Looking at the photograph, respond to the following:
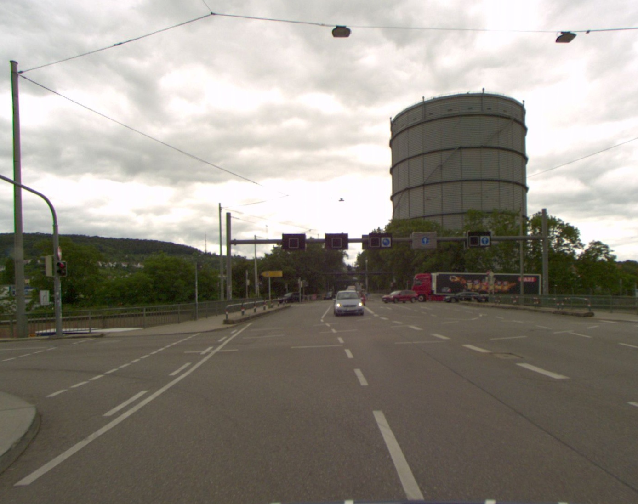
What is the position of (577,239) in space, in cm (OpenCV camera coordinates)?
(3822, -176, 5932)

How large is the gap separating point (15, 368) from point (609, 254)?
2640 inches

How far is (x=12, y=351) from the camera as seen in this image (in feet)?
50.1

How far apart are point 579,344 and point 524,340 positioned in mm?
1576

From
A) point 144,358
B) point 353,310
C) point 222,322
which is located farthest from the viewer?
point 353,310

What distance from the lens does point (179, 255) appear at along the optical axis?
222 feet

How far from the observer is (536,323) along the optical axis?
18.5 meters

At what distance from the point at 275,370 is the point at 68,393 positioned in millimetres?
3898

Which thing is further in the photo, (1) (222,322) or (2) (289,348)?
(1) (222,322)

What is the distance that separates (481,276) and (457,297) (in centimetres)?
622

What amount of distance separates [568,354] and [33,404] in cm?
1122

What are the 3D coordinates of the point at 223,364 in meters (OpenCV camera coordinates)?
(-2.32, 2.79, 10.26)

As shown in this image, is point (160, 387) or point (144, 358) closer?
point (160, 387)

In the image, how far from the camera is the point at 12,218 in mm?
18601

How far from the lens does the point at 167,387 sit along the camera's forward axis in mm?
7995

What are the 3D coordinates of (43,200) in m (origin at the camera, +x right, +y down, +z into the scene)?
(-10.95, -1.96, 17.96)

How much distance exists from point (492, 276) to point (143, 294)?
47.9 meters

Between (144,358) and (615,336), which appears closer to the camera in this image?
(144,358)

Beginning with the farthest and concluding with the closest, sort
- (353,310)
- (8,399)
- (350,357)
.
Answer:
(353,310)
(350,357)
(8,399)

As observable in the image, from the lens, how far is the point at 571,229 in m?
58.1

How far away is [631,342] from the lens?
11.6 metres

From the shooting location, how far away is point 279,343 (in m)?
13.7

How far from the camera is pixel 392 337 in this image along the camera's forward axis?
1420cm
